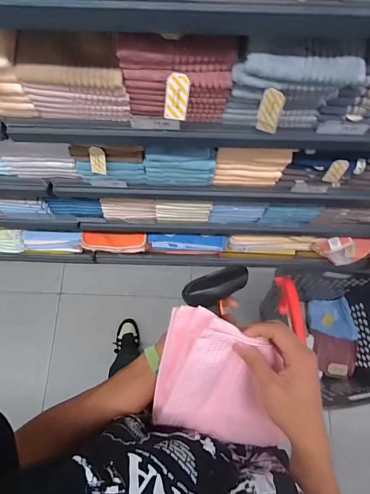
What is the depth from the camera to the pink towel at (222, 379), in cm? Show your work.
Edges: (218, 316), (218, 440)
Real size parallel to the image plane ≈ 16.5 cm
Apparent size = 440 - 316 = 124 px
Focal length ≈ 340 px
Distance = focal length · real size / apparent size = 340 · 16.5 / 124 = 45.2 cm
